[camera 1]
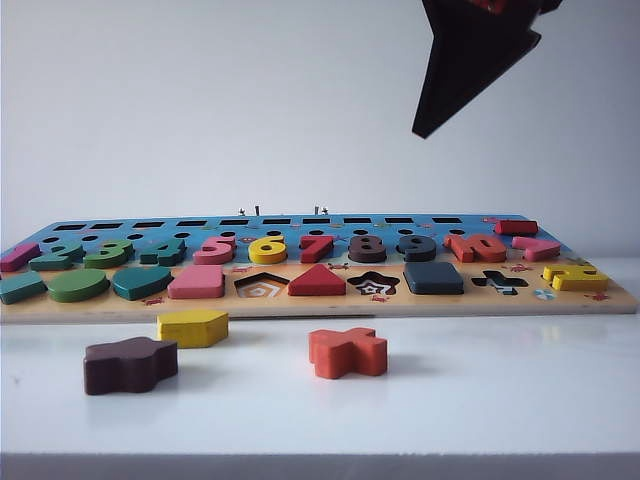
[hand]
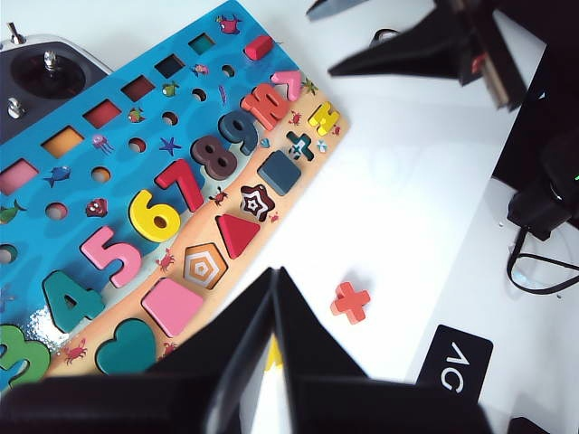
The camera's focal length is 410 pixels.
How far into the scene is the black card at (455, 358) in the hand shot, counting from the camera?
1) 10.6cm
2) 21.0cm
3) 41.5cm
3
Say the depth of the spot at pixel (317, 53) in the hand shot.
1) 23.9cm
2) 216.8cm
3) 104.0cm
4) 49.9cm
4
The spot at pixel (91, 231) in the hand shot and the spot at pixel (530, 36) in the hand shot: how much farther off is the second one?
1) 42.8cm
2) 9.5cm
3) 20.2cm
1
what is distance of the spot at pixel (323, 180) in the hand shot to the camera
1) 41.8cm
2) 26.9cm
1
